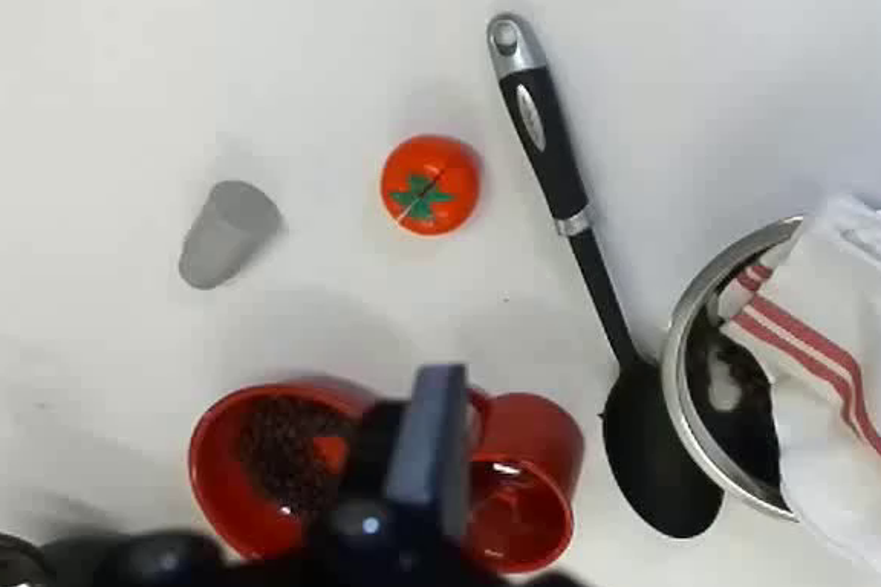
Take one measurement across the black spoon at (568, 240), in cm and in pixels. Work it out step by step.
Physical size ≈ 33.4 cm
Endpoints: (486, 37), (688, 535)
Apparent size = √((688 - 486)² + (535 - 37)²) = 537 px
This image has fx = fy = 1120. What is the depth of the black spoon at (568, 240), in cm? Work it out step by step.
Depth = focal length × physical size / apparent size = 1120 × 33.4 / 537 = 69.7 cm
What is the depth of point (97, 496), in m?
0.869
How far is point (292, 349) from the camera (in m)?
0.773
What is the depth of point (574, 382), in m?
0.737
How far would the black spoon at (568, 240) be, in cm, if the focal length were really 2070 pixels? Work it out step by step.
Depth = focal length × physical size / apparent size = 2070 × 33.4 / 537 = 128.7 cm
